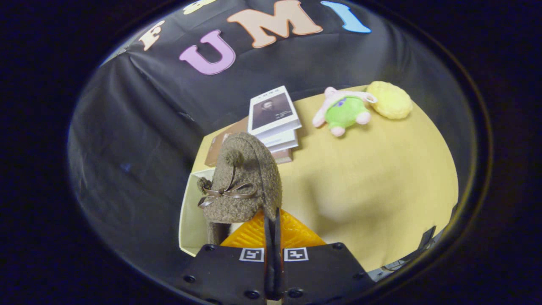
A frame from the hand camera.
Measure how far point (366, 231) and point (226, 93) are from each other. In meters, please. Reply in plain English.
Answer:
Straight-line distance, point (366, 231) to point (226, 93): 0.981 m.
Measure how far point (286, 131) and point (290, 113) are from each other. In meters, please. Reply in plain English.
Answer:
Straight-line distance, point (286, 131) to point (290, 113): 0.068 m.
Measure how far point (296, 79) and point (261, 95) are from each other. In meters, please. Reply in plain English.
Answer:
Straight-line distance, point (296, 79) to point (261, 95): 0.253 m.
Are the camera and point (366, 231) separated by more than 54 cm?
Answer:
no
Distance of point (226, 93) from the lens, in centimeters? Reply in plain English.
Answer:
From the lens, point (226, 93) is about 73.5 cm away.
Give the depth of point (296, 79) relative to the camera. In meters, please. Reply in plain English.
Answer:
The estimated depth of point (296, 79) from the camera is 0.625 m.
